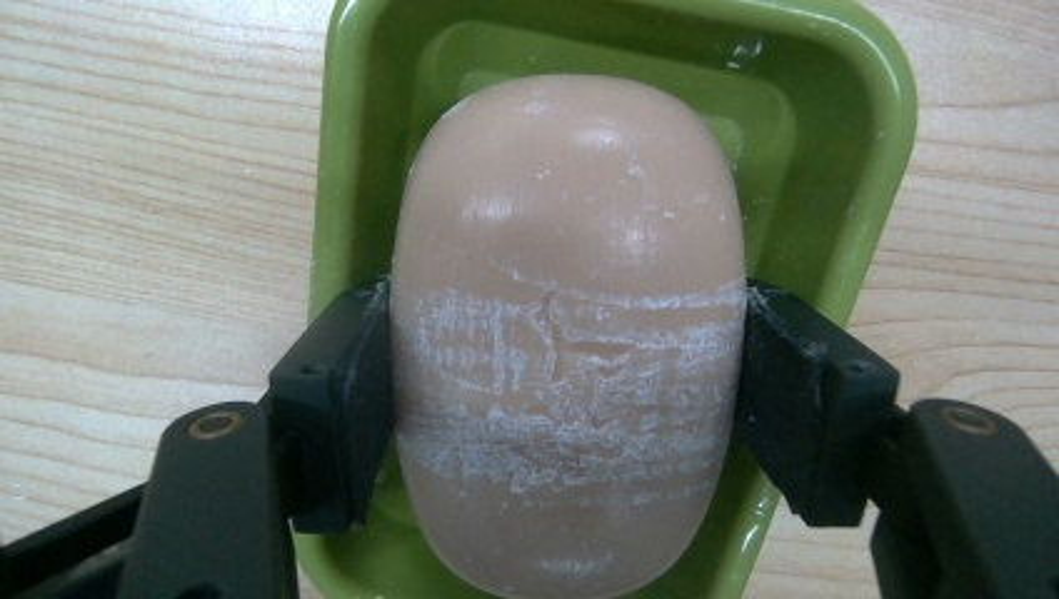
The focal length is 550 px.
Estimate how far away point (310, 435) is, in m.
0.066
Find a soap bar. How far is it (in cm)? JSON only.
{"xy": [568, 305], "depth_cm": 7.2}
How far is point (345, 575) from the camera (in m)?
0.107
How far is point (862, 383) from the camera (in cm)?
6.6
